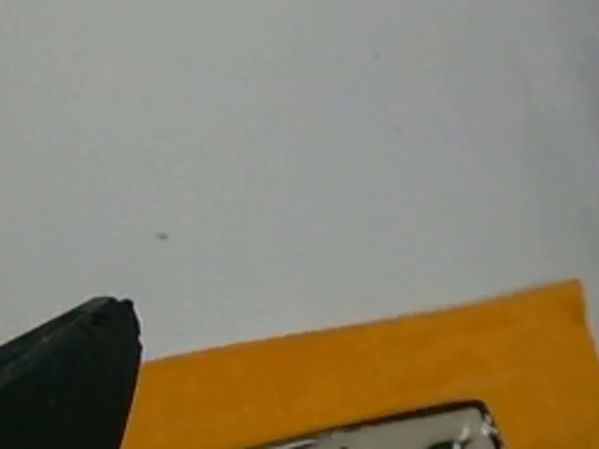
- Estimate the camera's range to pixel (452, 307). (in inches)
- 19.9 inches
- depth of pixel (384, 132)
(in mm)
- 540 millimetres
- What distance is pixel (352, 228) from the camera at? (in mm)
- 501 millimetres
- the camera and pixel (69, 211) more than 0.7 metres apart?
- no
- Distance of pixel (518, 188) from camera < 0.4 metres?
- no
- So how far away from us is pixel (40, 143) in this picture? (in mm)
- 440 millimetres
